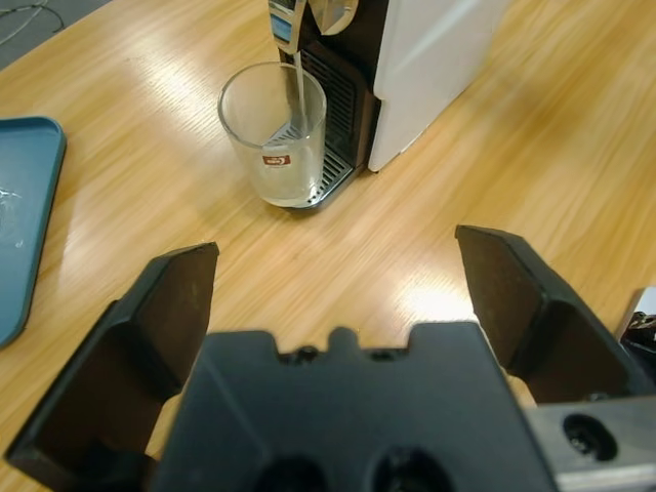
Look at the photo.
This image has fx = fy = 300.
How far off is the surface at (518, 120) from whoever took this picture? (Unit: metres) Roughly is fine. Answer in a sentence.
The surface at (518, 120) has a depth from the camera of 0.35 metres.
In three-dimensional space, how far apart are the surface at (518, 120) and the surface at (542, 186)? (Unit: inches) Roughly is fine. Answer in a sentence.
The surface at (542, 186) lies at a distance from the surface at (518, 120) of about 3 inches.
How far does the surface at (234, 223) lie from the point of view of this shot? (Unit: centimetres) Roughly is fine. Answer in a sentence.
The estimated depth of the surface at (234, 223) from the camera is 29 centimetres.
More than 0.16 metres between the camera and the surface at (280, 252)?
yes
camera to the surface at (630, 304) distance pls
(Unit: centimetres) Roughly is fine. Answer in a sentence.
In camera coordinates, the surface at (630, 304) has a depth of 29 centimetres.
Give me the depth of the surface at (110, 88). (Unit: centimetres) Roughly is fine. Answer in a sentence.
The z-distance from the camera to the surface at (110, 88) is 33 centimetres.
